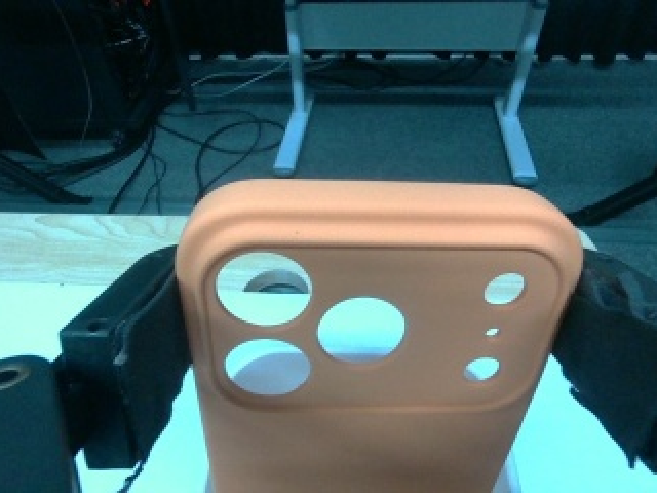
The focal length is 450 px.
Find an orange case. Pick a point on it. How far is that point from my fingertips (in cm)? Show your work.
Where the fingertips would meet: pixel (360, 271), depth ≈ 11.2 cm
Orange case: pixel (389, 426), depth ≈ 9.3 cm
Forward = object depth − fingertip depth = 9.3 − 11.2 = -1.9 cm
Right of the fingertips ≈ 0.4 cm
Down from the fingertips ≈ 3.1 cm
Total distance = √(forward² + right² + down²) = √((-1.9)² + 0.4² + 3.1²) = 3.7 cm
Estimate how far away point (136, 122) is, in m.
1.55
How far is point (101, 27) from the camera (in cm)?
133.6
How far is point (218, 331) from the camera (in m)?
0.08
